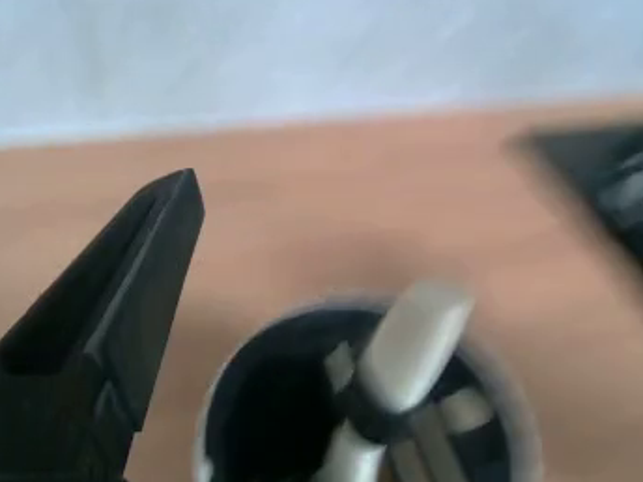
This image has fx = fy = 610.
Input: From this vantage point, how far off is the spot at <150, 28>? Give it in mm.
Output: approximately 646 mm
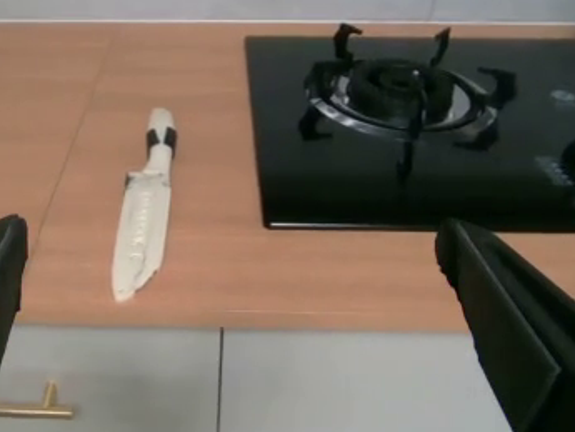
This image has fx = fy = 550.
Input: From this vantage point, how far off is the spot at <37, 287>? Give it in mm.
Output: approximately 390 mm
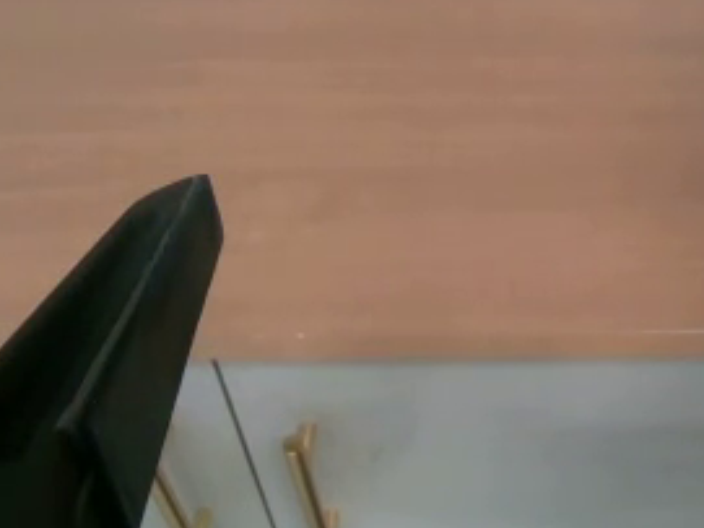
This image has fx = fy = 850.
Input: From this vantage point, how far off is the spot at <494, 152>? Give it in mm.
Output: approximately 474 mm
